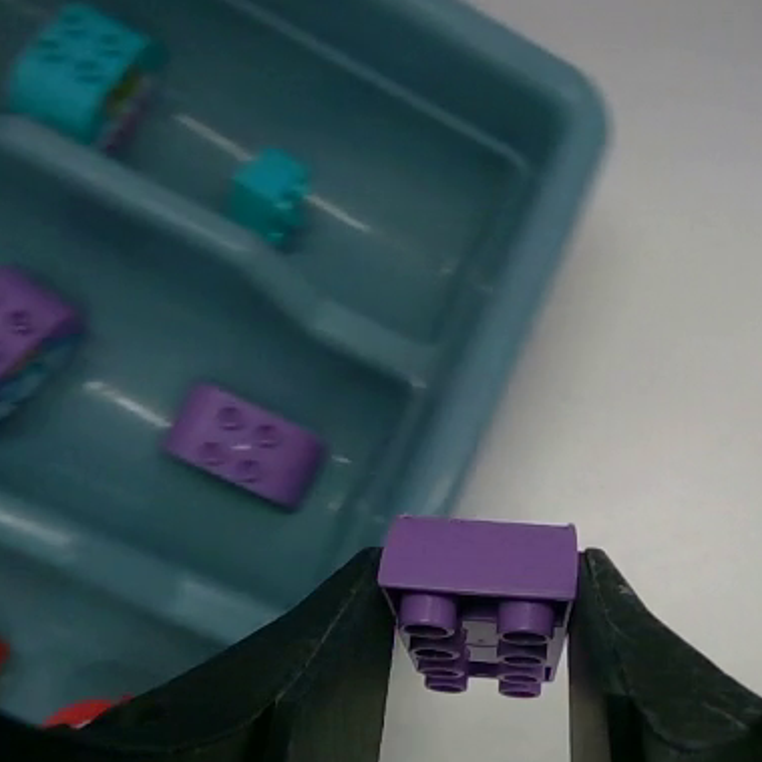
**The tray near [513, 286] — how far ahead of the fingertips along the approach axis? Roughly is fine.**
The tray near [513, 286]: 16 cm.

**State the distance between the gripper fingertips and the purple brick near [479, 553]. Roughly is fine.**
Estimated at 2 cm.

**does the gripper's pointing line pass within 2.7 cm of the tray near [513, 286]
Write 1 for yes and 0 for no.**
0

